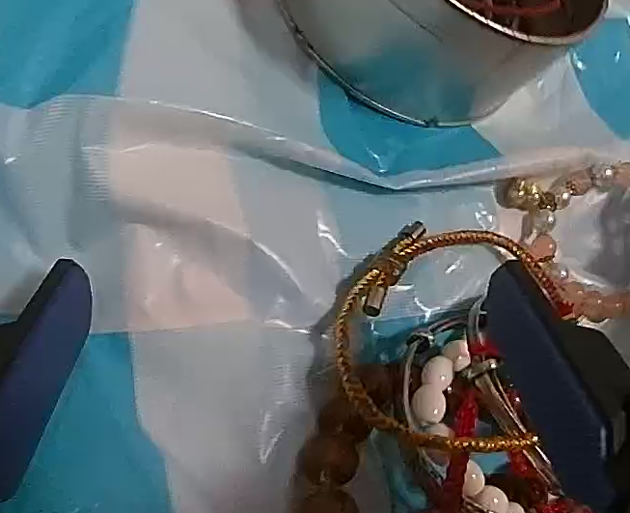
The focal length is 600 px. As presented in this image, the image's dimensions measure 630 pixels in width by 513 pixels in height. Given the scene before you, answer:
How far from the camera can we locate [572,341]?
0.091 metres

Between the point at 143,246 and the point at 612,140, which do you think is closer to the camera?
the point at 143,246

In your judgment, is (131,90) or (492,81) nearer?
(131,90)

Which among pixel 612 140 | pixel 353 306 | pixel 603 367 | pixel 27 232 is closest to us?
pixel 603 367

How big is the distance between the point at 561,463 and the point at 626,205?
0.143 meters

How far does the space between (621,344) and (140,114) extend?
0.528ft

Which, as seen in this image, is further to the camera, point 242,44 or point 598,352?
point 242,44

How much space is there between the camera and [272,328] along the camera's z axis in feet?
0.440

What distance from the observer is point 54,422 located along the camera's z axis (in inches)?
4.17

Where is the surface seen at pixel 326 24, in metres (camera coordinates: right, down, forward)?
(0.003, -0.061, 0.150)

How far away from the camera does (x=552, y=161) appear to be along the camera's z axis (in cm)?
18.5

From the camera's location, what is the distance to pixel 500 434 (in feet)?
0.430

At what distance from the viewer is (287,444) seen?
123 millimetres

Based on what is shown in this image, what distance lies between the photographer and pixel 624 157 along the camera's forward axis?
202 mm

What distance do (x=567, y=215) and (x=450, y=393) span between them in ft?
0.280

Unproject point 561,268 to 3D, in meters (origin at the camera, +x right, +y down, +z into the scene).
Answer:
(0.078, 0.007, 0.179)

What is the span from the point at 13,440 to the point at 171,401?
4.3 centimetres

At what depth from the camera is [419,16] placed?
0.131 meters

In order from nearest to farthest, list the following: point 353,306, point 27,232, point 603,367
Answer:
1. point 603,367
2. point 27,232
3. point 353,306

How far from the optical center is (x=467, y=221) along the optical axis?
0.169 metres

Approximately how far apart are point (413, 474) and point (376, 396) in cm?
2.1

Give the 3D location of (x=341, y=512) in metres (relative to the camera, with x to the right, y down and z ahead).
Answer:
(0.006, 0.053, 0.114)
